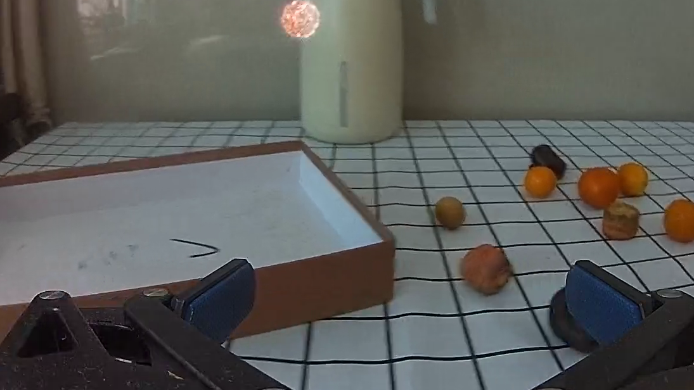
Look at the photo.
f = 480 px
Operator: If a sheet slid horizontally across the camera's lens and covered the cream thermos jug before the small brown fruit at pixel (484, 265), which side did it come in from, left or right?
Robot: left
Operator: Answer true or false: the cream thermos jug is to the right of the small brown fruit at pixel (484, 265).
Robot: false
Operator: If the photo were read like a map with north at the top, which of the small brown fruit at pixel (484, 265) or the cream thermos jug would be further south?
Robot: the small brown fruit
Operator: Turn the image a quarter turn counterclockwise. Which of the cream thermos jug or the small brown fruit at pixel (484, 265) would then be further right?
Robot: the small brown fruit
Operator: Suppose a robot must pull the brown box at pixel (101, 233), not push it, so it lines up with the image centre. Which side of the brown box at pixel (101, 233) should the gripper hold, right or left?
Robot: right
